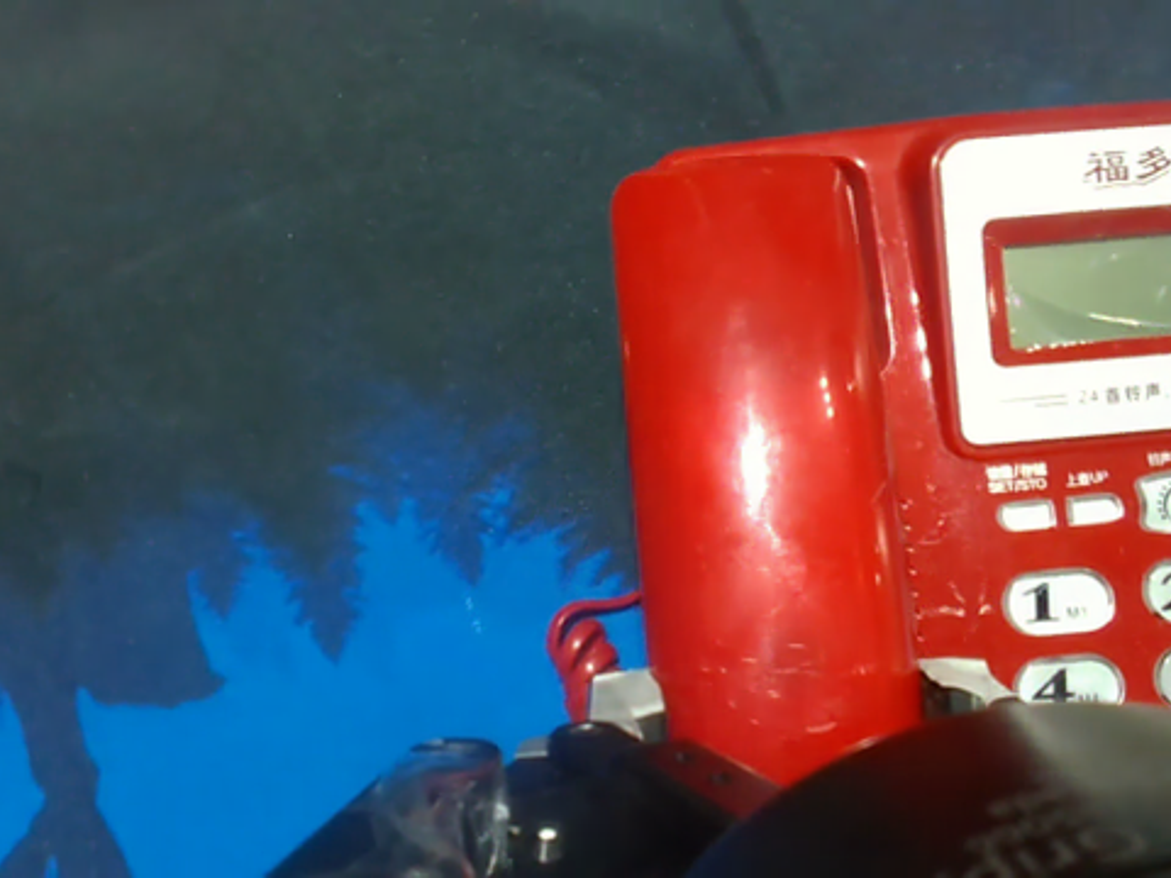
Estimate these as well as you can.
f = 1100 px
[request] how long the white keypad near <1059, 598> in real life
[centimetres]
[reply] 2.3 cm.
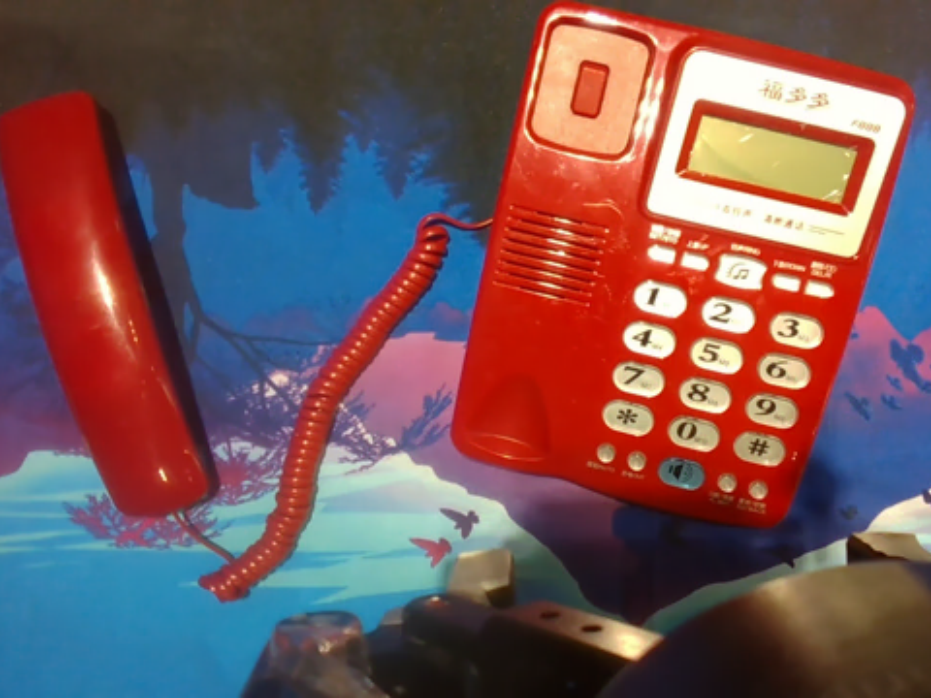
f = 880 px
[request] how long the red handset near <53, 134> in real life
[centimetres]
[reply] 19.6 cm.
